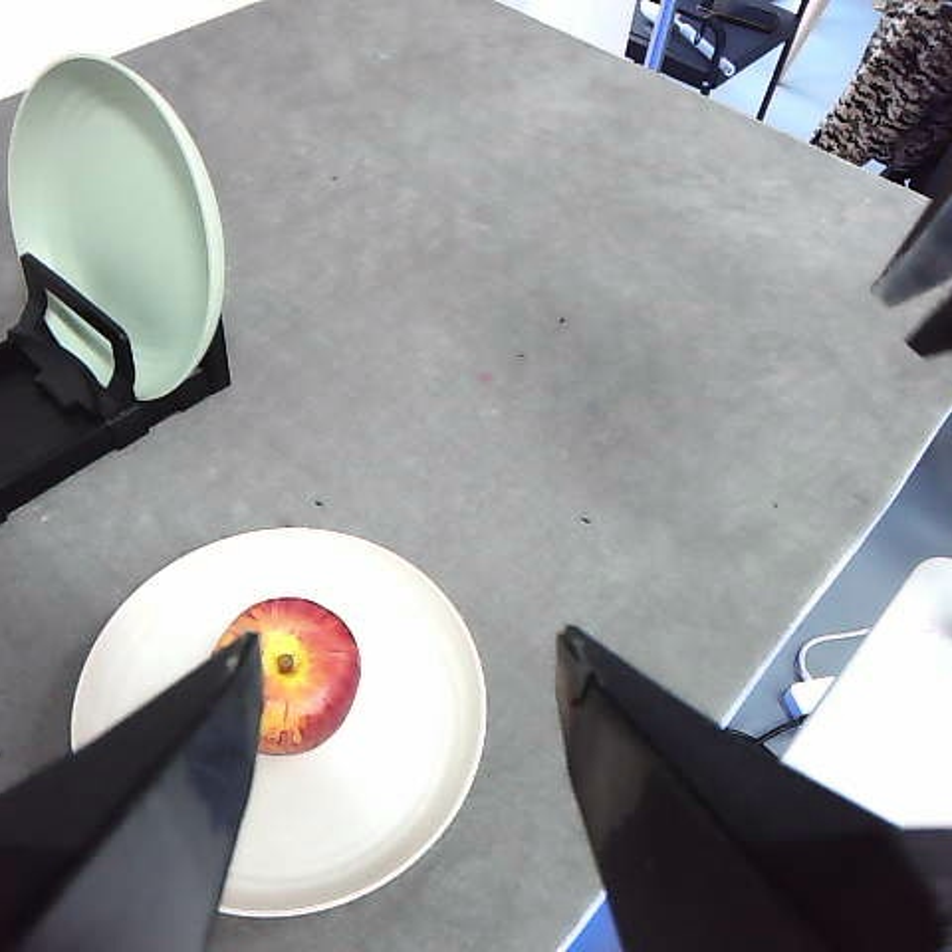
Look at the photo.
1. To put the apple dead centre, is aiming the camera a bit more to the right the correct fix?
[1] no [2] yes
[1] no
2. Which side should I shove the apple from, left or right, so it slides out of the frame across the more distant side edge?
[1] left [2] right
[1] left
